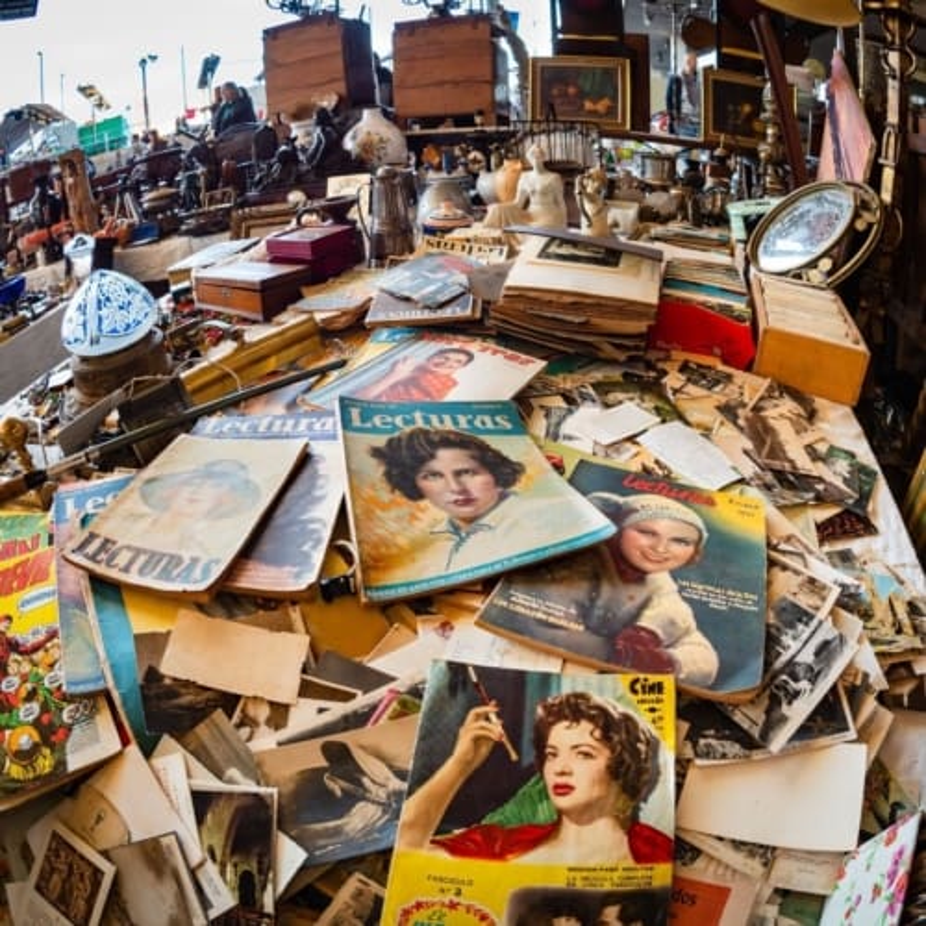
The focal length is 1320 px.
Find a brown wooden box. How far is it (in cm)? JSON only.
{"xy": [808, 339], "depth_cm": 140.6}
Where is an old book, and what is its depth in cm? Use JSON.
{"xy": [650, 586], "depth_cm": 107.9}
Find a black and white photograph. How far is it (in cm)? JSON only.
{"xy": [341, 788], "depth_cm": 97.0}
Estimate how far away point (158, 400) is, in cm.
133.2
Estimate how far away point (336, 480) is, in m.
1.178
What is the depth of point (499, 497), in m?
1.149
